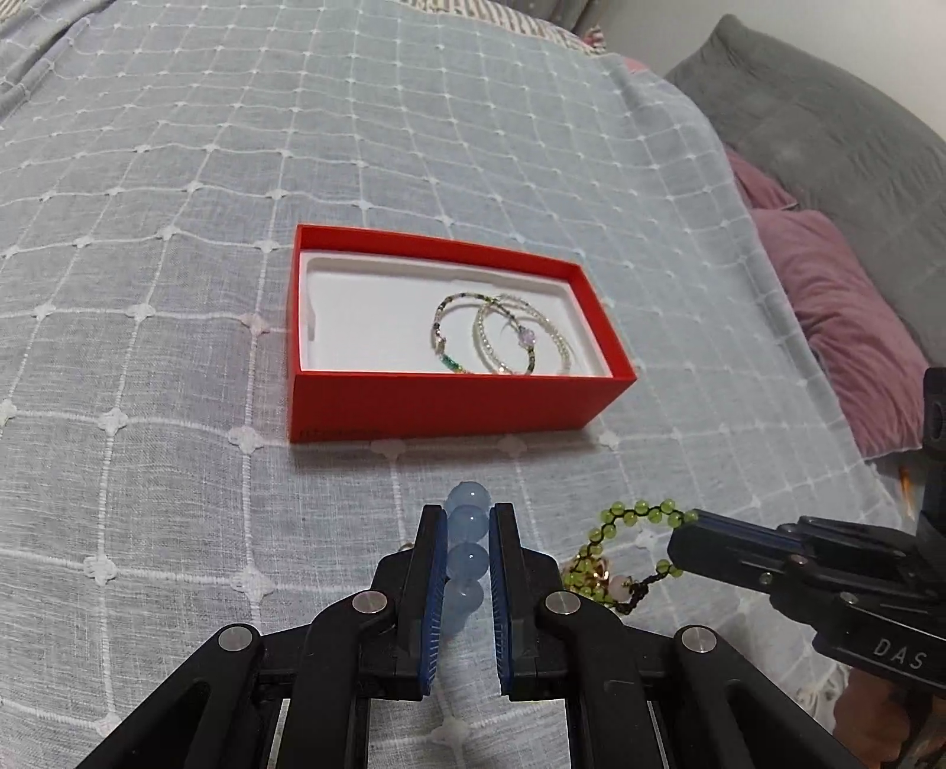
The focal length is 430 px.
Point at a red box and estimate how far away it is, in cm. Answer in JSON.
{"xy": [330, 404], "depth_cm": 17.8}
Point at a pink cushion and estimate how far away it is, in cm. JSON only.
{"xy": [760, 190], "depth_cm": 81.3}
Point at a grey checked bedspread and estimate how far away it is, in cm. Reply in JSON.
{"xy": [169, 139], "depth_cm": 28.6}
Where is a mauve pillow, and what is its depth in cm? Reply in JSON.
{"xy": [822, 297], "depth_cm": 56.3}
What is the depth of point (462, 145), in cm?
48.5
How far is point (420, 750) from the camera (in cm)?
13.3
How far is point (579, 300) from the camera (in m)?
0.27
